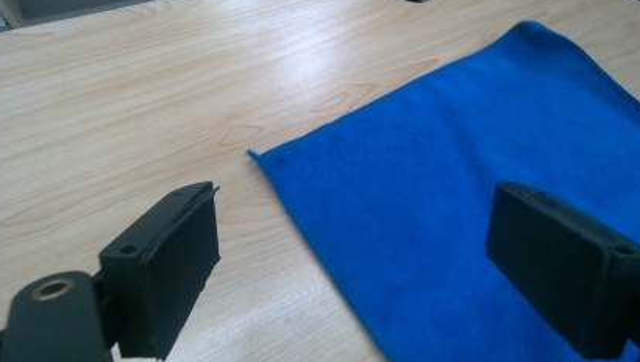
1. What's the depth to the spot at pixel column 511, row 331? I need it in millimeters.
around 170 mm
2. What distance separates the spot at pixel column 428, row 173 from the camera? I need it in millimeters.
around 223 mm
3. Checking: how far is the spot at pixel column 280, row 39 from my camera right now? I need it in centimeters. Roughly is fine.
around 29 cm
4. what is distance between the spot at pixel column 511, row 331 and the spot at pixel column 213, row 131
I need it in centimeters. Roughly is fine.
around 21 cm
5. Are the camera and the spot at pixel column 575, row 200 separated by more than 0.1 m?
yes
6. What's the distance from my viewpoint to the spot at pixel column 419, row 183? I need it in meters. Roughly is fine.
around 0.22 m
